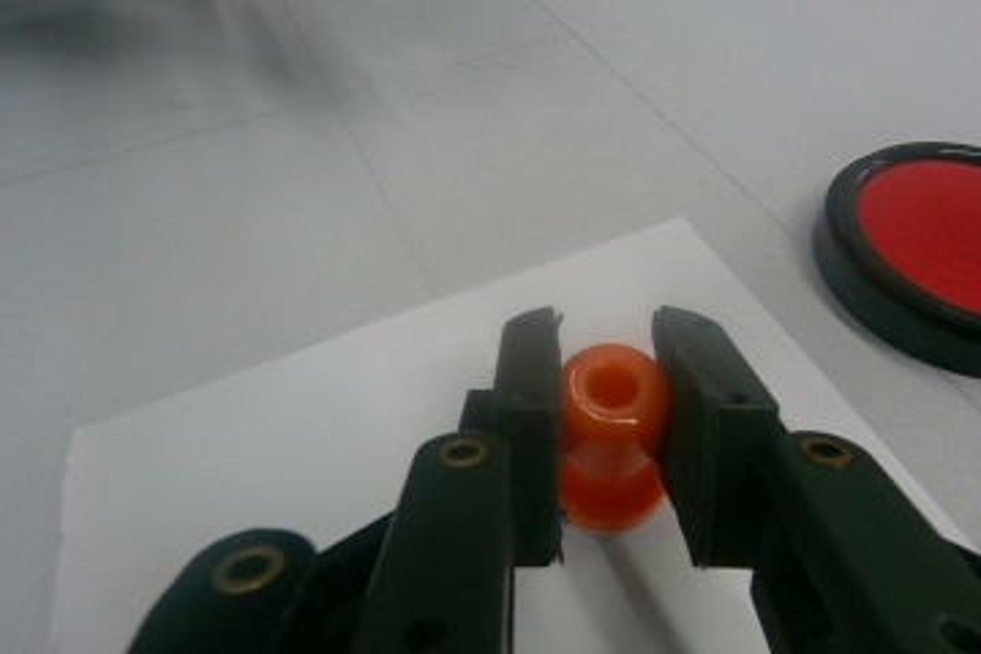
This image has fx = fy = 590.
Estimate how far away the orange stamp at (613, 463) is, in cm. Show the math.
True size ≈ 3.0 cm
Opposite edges: (611, 533), (617, 345)
Apparent size = √((617 − 611)² + (533 − 345)²) = 188 px
Depth = focal length × true size ÷ apparent size = 590 × 3.0 ÷ 188 = 9.4 cm
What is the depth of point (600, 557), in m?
0.106
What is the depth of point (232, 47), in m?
0.217
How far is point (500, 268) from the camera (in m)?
0.150
